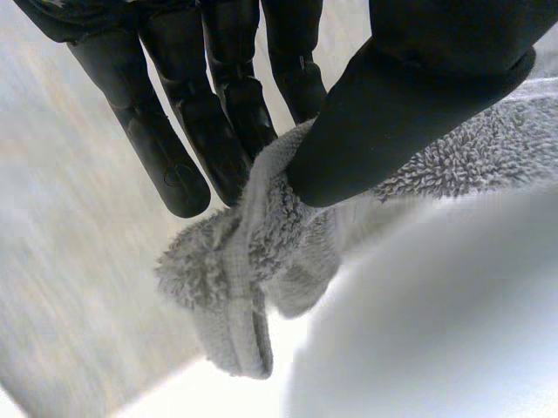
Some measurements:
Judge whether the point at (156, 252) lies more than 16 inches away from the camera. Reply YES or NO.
YES
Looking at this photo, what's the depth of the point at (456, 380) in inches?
13.2 inches
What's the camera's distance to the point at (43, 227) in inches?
18.4 inches
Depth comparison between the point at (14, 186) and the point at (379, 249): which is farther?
the point at (379, 249)
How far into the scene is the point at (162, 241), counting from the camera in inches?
20.4 inches
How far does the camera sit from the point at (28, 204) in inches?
18.1 inches
